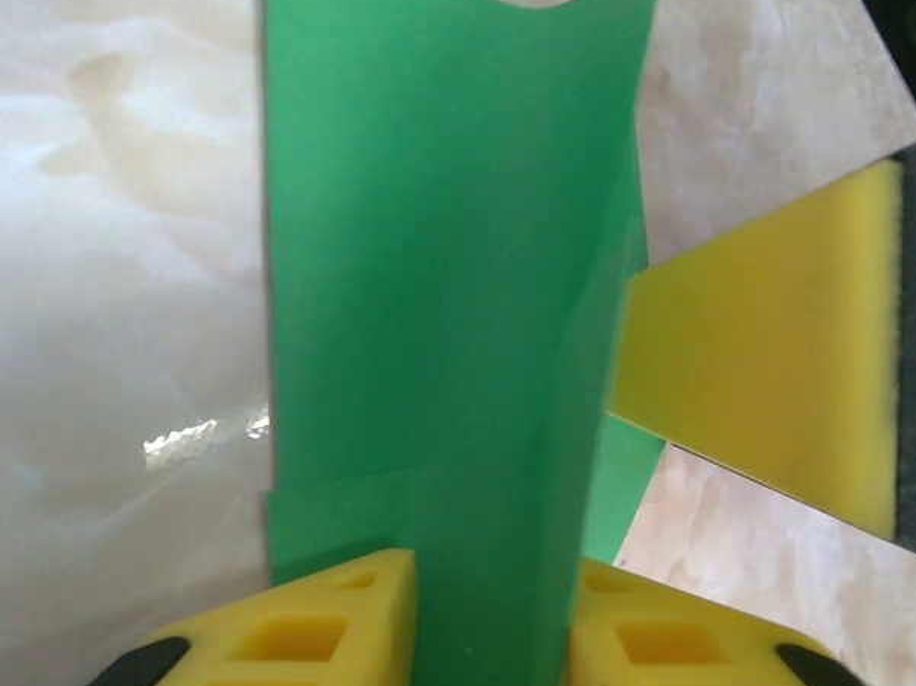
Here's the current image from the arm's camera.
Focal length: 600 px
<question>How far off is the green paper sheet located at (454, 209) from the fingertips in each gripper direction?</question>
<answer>left by 0.2 inches, up by 1.9 inches, forward by 1.7 inches</answer>
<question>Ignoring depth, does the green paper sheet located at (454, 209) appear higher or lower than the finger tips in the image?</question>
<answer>higher</answer>
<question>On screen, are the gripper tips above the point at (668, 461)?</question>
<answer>no</answer>
